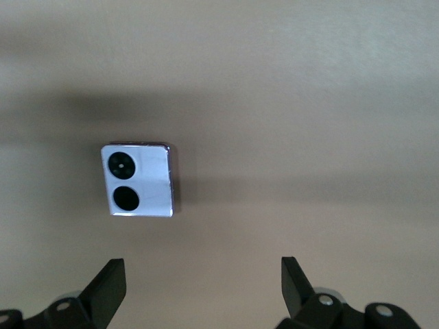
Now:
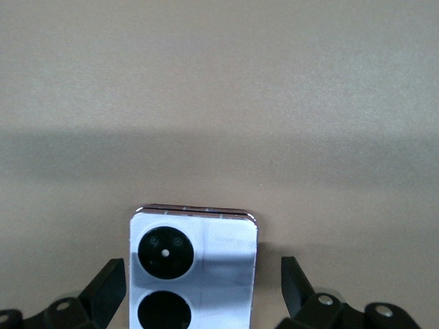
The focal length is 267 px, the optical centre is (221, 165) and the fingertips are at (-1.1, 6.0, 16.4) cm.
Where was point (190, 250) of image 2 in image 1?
[133, 163]
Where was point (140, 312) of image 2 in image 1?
[113, 197]
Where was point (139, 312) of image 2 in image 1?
[113, 197]
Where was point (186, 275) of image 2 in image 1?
[133, 177]
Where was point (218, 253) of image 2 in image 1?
[148, 165]
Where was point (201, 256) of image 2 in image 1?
[139, 166]
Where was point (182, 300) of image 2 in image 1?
[134, 191]
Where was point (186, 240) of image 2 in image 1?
[131, 158]
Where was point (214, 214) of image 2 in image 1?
[145, 144]
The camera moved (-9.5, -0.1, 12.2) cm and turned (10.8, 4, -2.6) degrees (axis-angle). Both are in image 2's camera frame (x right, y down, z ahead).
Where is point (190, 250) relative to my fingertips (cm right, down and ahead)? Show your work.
Match in image 1: (133, 163)
Lens distortion: small
With the camera's turn undone = (133, 163) rotated by (-10.8, -4, 2.6) degrees = (109, 210)
Shift in x = 109 - 190 = -81 px
Pixels from centre = 109 - 221 = -112 px
Depth = (focal length * move right - pixels from centre * move ahead) / shift = (267 * (-9.5) - (-112) * 12.2) / (-81) = (-2536.5 - (-1366.4)) / (-81) = -1170.1 / (-81) = 14.4 cm
Right of the camera = (x - centre x) * depth / focal length = (190 - 221) * 14.4 / 267 = -1.7 cm
Down from the camera = (y - centre y) * depth / focal length = (250 - 165) * 14.4 / 267 = 4.6 cm
From the fingertips = (right, down, depth) - fingertips = (-1.7, 4.6, 14.4) - (-1.1, 6.0, 16.4) = (-0.6, -1.4, -2.0) cm
Between the fingers? maybe
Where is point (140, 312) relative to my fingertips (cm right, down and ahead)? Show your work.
Match in image 1: (113, 197)
Lens distortion: small
With the camera's turn undone = (113, 197) rotated by (-10.8, -4, 2.6) degrees = (83, 246)
Shift in y = 246 - 312 = -66 px
Pixels from centre = 246 - 165 = 81 px
Depth = (focal length * move down - pixels from centre * move ahead) / shift = (267 * (-0.1) - 81 * 12.2) / (-66) = (-26.7 - 988.2) / (-66) = -1014.9 / (-66) = 15.4 cm
Right of the camera = (x - centre x) * depth / focal length = (140 - 221) * 15.4 / 267 = -4.7 cm
Down from the camera = (y - centre y) * depth / focal length = (312 - 165) * 15.4 / 267 = 8.5 cm
From the fingertips = (right, down, depth) - fingertips = (-4.7, 8.5, 15.4) - (-1.1, 6.0, 16.4) = (-3.6, 2.5, -1.0) cm
Between the fingers? no
